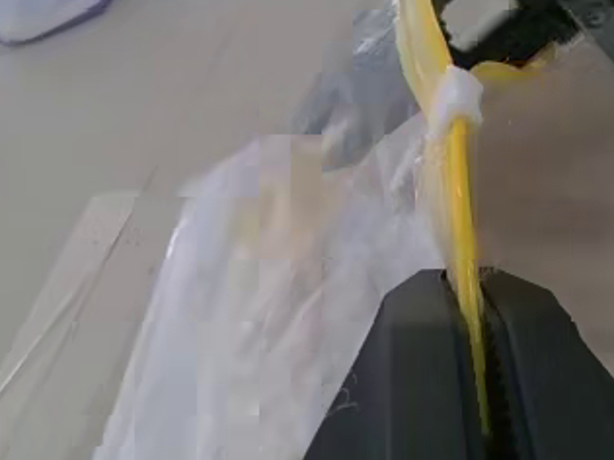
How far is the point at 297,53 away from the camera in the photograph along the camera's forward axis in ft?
1.049

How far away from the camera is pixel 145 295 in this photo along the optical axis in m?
0.272

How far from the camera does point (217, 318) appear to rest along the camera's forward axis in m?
0.236

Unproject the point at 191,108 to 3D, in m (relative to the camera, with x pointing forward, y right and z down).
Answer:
(0.339, -0.049, -0.052)

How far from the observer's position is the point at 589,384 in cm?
6.8

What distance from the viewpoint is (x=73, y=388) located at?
261mm

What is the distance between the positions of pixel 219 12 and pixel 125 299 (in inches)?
6.77

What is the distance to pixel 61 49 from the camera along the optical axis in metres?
0.466

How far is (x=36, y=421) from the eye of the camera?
261 millimetres

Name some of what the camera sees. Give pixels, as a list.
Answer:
- clear plastic bag (266, 345)

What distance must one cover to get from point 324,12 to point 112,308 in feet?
0.496

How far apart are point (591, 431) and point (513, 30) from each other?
15.0 centimetres

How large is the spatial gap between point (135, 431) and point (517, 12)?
0.519 feet

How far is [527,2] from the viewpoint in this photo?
0.182 metres

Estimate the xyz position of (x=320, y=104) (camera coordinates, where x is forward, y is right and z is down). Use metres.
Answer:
(0.280, 0.005, -0.045)
